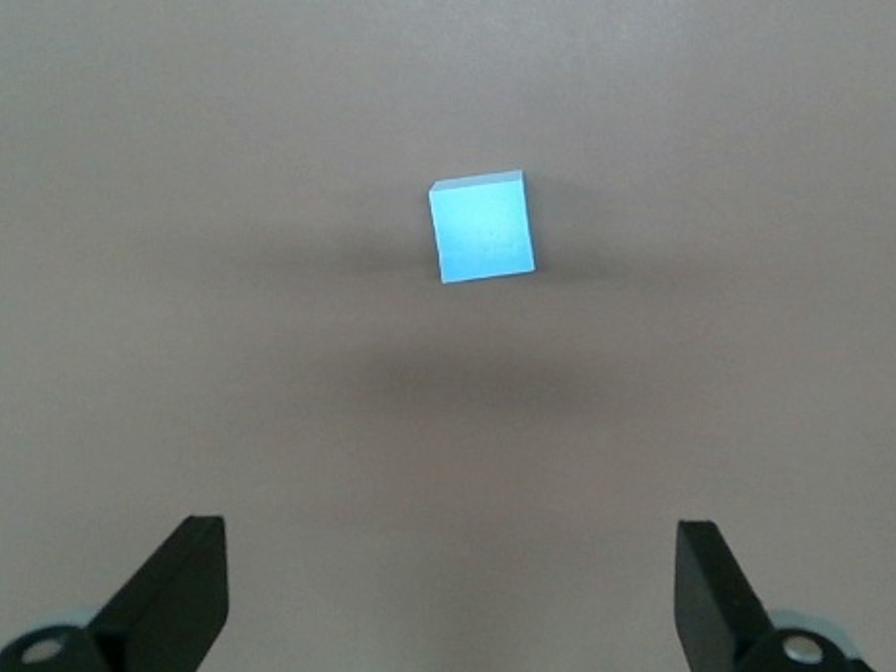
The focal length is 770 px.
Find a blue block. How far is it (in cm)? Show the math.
Position in the image: (483, 227)
Endpoints: (434, 233), (528, 221)
Size in pixels = sqrt((528 - 434)^2 + (233 - 221)^2) = 95 px
Real size ≈ 6.0 cm
Distance = focal length * real size / size in pixels = 770 * 6.0 / 95 = 48.6 cm
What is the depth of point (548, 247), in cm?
55.2
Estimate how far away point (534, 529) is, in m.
0.598
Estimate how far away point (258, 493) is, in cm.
59.2
